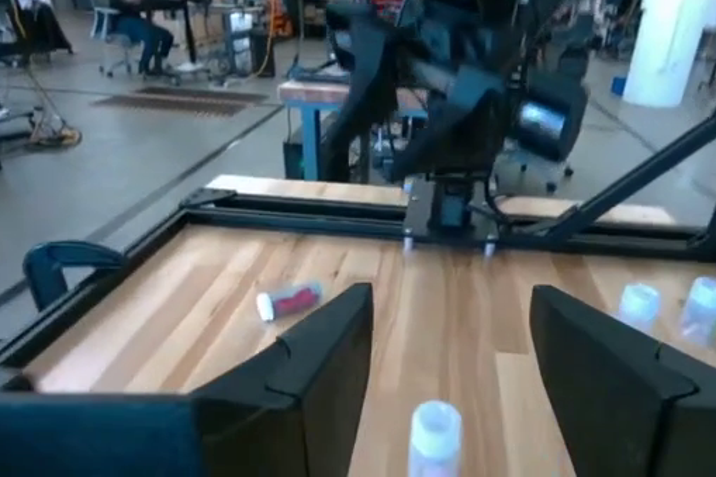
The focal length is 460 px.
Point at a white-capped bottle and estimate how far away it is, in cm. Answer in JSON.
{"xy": [435, 435], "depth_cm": 28.2}
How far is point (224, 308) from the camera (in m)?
0.474
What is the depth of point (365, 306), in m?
0.091
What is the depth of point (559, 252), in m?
0.613
